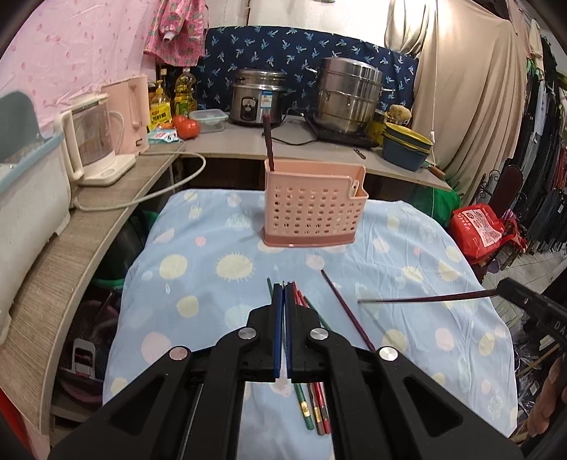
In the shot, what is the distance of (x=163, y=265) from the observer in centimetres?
34.3

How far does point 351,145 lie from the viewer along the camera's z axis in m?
0.869

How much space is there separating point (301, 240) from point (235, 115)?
0.729m

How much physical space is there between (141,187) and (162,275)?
0.721ft

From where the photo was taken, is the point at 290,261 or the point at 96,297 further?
the point at 96,297

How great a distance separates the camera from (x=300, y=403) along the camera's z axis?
0.679ft

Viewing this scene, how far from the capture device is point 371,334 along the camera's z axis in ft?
0.948

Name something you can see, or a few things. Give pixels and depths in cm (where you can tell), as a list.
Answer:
- pink kettle (133, 111): 44.9 cm
- red bag (479, 228)
- pink slotted basket (314, 210): 37.6 cm
- dark maroon chopstick (425, 297): 33.5 cm
- blue dotted tablecloth (211, 286): 32.5 cm
- white tub (26, 199)

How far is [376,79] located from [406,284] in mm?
786

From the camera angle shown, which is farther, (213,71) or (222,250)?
(213,71)

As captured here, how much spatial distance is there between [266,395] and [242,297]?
150 mm

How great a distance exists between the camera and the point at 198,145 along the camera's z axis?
68.9 centimetres

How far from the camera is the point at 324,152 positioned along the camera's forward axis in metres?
0.754

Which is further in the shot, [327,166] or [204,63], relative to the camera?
[204,63]

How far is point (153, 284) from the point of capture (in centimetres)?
31.2

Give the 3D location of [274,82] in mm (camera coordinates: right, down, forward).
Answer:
(-40, -621, 791)

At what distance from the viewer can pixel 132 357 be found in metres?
0.211

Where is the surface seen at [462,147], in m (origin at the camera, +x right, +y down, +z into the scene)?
(1.112, -0.515, 0.977)
